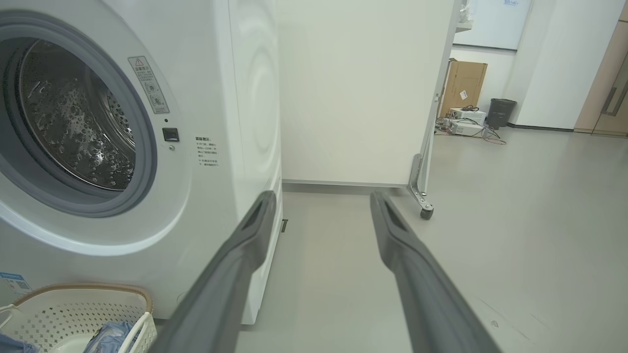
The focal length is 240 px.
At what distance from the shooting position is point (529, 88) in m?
3.091

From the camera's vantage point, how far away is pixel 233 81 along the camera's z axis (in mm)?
353

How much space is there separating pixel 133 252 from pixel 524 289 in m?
1.023

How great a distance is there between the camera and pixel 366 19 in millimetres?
843

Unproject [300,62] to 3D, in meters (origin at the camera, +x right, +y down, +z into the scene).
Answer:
(-0.045, -0.508, 0.920)

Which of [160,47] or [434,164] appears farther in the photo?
[434,164]

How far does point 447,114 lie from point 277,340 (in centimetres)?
393.1

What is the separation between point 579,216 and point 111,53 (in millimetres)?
1730

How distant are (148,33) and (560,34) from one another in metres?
4.502

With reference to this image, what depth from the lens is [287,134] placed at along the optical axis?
105.1 cm

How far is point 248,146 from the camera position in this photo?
0.449 metres

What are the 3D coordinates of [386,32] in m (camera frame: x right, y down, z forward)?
(0.272, -0.589, 0.858)

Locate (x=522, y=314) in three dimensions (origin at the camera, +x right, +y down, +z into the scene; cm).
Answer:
(56.6, 32.2, 61.5)

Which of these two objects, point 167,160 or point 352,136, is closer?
point 167,160

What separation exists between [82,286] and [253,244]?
2.111ft

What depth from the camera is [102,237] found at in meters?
0.464

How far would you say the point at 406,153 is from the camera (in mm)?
1067

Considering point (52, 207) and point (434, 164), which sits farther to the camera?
point (434, 164)

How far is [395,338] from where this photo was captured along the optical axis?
566mm

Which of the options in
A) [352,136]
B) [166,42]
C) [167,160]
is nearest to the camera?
[166,42]

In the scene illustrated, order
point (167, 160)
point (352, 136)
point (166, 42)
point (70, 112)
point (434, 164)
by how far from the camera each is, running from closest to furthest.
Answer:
point (166, 42) → point (167, 160) → point (70, 112) → point (352, 136) → point (434, 164)

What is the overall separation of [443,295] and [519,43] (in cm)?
473.6

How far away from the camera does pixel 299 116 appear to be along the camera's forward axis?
3.323ft
